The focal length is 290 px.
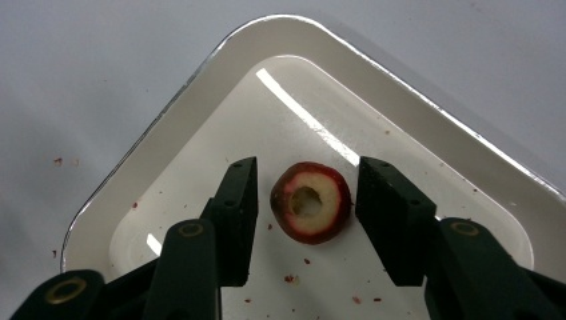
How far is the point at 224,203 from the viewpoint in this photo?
0.235 feet

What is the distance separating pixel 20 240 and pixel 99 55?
0.106 meters

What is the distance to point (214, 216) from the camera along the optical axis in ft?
0.228

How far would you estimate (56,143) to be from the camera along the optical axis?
0.505ft

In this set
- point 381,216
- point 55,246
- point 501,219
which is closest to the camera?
point 381,216

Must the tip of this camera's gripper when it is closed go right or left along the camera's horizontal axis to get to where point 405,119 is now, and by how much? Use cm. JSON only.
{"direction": "right", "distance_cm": 3.7}

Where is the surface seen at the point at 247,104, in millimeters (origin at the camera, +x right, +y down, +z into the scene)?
(-16, -25, 130)

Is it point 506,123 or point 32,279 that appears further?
point 32,279

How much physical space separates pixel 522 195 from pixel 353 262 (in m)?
0.060

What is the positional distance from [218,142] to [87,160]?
0.074 meters

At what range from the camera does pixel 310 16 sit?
13.1 cm

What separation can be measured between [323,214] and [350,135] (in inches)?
1.45

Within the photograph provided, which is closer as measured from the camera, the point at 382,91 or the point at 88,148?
the point at 382,91

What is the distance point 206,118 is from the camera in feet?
0.434

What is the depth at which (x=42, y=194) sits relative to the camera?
5.96 inches

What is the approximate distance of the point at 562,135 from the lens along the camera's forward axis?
0.103 m

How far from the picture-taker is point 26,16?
172 millimetres

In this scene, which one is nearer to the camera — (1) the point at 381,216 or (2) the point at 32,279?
(1) the point at 381,216

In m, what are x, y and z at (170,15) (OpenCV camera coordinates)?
(-0.058, -0.075, 0.149)

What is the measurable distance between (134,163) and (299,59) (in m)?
0.084

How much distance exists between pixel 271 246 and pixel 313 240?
1.00 inches

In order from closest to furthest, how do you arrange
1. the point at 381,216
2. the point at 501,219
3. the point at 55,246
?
1. the point at 381,216
2. the point at 501,219
3. the point at 55,246

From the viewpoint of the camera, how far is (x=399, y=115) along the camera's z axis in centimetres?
10.9

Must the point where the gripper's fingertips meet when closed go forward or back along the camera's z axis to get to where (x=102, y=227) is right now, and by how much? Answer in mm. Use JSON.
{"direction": "forward", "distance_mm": 19}

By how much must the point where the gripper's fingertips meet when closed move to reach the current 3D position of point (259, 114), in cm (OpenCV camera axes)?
(-1.9, -2.7, 1.5)

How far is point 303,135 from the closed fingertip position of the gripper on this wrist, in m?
0.019

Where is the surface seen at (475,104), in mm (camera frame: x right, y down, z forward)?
(74, -21, 111)
